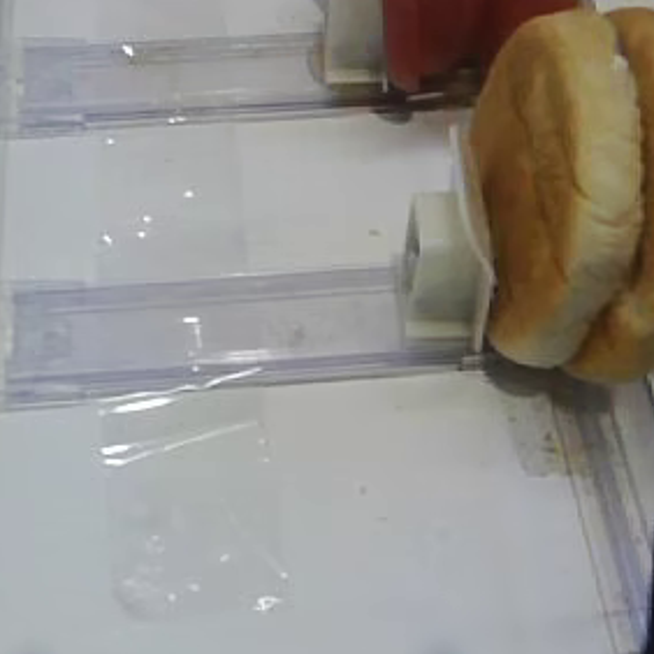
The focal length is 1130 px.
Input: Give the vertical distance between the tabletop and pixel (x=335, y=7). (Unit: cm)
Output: 3.5 cm
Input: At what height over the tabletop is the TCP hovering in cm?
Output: 15.6 cm
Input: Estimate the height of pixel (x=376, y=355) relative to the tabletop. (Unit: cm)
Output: 0.0 cm
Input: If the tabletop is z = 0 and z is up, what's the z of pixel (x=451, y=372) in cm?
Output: 0.0 cm
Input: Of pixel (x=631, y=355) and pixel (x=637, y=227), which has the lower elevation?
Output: pixel (x=631, y=355)
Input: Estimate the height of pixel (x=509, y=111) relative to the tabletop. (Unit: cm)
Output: 5.8 cm
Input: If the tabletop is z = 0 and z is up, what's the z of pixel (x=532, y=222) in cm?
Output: 5.6 cm
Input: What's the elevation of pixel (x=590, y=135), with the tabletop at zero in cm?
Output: 8.3 cm
